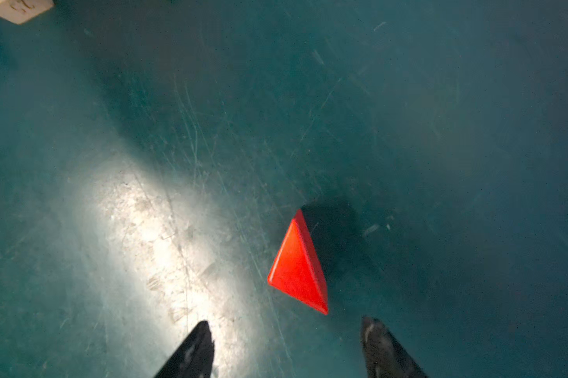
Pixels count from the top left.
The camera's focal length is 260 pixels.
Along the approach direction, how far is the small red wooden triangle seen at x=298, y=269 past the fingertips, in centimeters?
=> About 2.1 cm.
